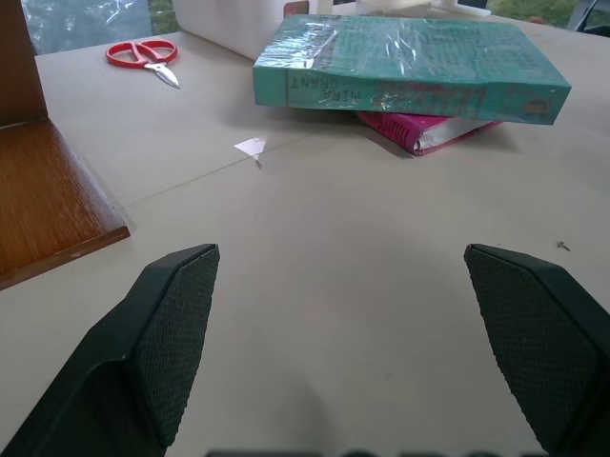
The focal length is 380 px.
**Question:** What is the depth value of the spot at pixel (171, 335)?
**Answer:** Its depth is about 70 mm.

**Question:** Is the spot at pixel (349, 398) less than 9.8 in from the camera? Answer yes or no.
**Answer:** yes

